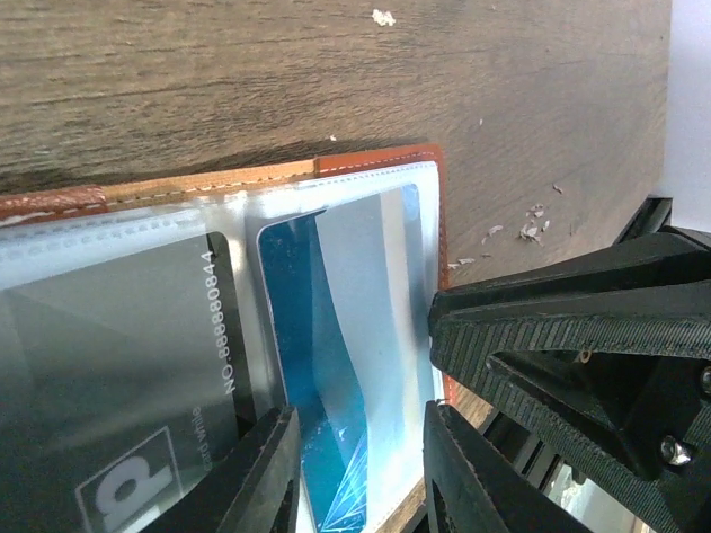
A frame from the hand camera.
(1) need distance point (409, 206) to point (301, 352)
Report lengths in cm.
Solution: 4.9 cm.
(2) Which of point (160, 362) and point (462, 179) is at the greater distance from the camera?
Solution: Point (462, 179).
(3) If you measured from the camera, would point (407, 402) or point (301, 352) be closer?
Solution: Point (301, 352).
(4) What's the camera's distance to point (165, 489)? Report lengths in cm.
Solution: 7.4 cm.
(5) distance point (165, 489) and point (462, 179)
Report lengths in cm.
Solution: 12.9 cm.
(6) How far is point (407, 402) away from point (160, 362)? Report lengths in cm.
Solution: 7.5 cm.
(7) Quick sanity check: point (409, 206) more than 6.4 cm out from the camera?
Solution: Yes.
